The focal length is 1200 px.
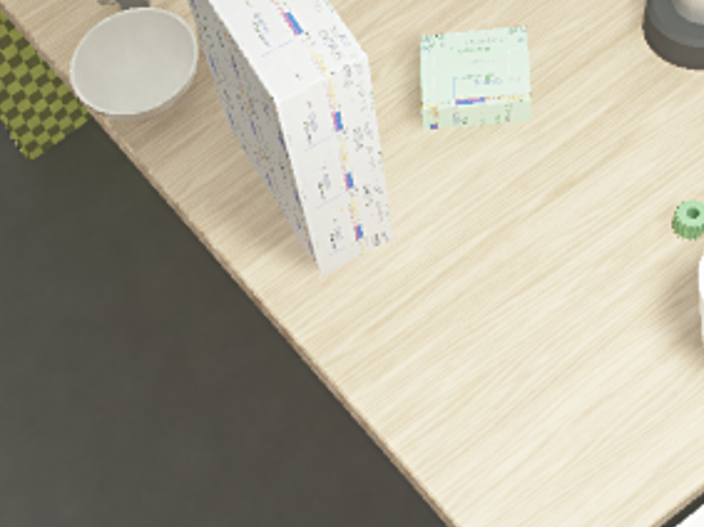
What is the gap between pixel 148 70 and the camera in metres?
1.031

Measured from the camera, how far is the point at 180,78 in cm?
102.0

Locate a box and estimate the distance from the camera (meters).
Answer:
(476,78), 0.958 meters

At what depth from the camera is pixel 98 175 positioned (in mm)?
1925

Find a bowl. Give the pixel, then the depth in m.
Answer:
(135, 63), 1.037 m

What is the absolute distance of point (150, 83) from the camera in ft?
3.361

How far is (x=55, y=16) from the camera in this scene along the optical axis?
1079 millimetres
